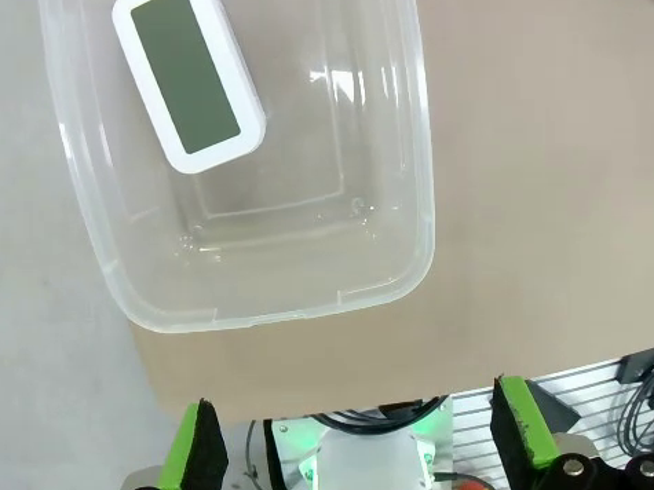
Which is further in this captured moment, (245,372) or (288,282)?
(245,372)

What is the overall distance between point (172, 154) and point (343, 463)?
0.429 meters

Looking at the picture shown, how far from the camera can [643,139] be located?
380 mm

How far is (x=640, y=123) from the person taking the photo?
37.5 cm

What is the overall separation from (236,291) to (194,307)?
0.032 m

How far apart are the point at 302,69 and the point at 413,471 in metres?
0.475

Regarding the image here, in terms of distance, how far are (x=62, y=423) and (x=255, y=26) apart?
1.631 metres

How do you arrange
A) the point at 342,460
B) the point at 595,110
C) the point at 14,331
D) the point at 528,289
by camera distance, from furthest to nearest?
the point at 14,331, the point at 342,460, the point at 528,289, the point at 595,110

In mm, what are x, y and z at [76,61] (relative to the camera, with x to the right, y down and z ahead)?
(-151, -112, 261)

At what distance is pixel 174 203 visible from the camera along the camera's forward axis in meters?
0.380

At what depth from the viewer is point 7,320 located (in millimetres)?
1342

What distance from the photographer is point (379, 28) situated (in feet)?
1.134

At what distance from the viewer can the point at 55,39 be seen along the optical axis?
245 mm

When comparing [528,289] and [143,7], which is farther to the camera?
[528,289]

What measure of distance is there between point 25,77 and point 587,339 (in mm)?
1344

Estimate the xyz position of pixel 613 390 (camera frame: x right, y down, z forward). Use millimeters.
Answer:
(438, 219, 652)

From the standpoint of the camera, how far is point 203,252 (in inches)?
15.47

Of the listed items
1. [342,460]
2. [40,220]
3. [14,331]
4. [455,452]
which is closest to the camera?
[342,460]

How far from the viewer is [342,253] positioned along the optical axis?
386mm

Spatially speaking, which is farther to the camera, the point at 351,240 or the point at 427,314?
the point at 427,314

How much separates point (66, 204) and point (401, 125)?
3.930ft

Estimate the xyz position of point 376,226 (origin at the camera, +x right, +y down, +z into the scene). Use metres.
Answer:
(0.039, -0.015, 0.391)

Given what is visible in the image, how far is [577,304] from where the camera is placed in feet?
1.418
